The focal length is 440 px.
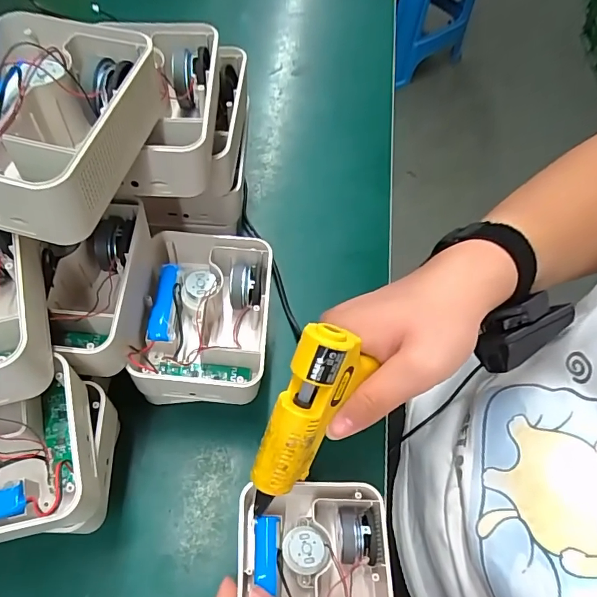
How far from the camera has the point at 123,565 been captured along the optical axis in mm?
285

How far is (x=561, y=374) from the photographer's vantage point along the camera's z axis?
36.6 cm

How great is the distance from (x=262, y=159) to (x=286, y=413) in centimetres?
36.6

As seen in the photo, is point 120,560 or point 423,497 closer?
point 120,560

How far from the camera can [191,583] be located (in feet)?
0.93

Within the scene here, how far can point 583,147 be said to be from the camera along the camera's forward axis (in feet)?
1.42

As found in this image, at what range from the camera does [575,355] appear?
0.36m

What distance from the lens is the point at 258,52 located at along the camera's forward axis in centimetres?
65.6

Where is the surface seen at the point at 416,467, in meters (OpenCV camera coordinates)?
(0.109, 0.166, 0.421)

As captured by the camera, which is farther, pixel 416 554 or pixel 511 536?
pixel 416 554

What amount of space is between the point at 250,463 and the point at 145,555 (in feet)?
0.36

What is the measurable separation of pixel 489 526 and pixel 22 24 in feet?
1.49

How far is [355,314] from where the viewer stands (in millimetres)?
292

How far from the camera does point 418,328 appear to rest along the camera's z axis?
0.929ft

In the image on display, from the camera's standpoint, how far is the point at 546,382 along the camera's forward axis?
374 mm

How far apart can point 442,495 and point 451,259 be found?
0.20 metres

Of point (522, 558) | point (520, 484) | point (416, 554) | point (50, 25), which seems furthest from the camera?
point (416, 554)

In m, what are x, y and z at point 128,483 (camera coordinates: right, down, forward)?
(-0.140, 0.152, 0.320)

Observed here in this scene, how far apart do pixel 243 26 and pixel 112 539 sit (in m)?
0.70

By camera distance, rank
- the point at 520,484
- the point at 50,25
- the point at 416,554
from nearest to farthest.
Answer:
the point at 50,25 < the point at 520,484 < the point at 416,554

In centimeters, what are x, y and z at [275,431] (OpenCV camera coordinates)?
(-1.6, 8.4, 26.4)

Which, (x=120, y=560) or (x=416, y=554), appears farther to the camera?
(x=416, y=554)

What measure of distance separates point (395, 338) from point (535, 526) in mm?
174
